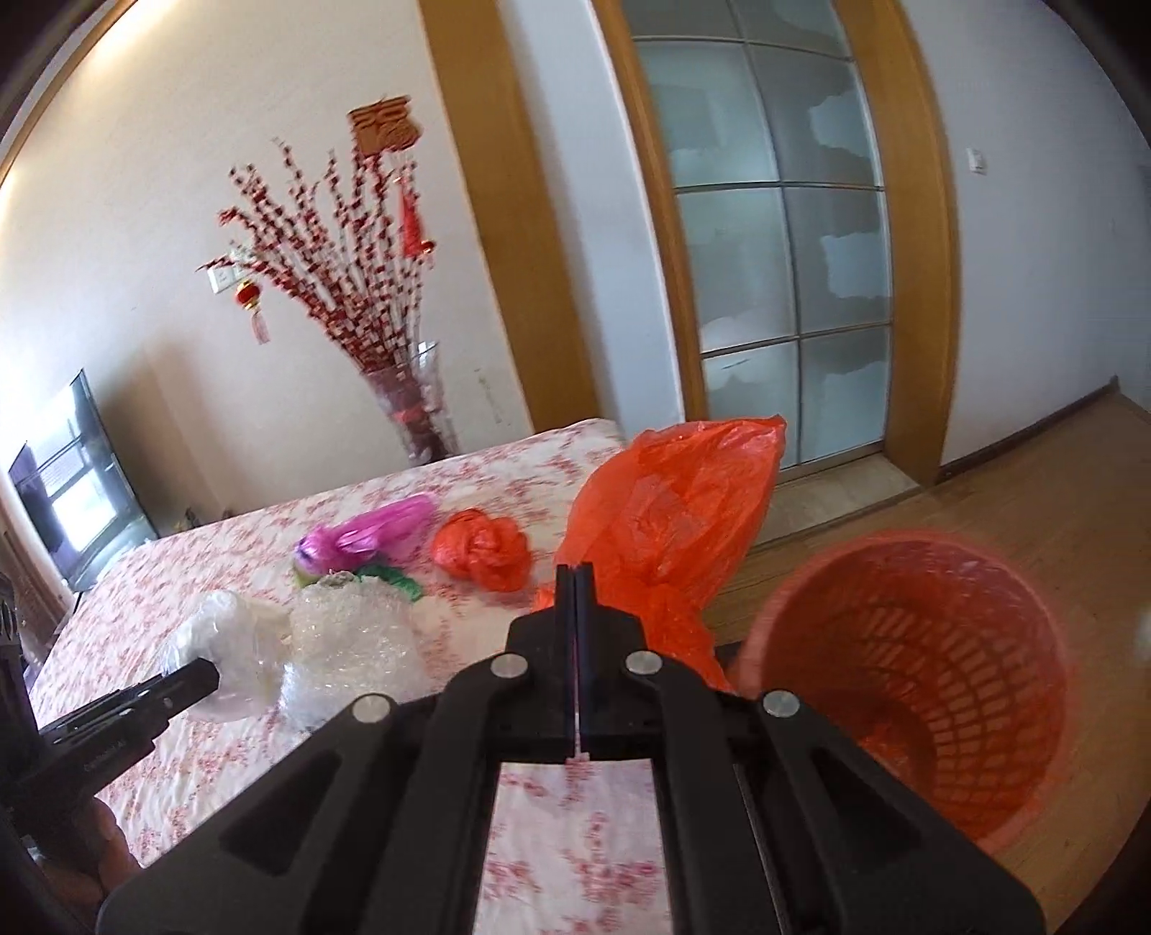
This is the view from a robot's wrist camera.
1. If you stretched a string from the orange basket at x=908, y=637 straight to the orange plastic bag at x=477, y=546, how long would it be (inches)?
16.6 in
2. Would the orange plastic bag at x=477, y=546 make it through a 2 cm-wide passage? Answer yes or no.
No
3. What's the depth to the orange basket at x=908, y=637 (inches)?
12.5 in
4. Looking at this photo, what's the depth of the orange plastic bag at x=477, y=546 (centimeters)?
34.4 cm
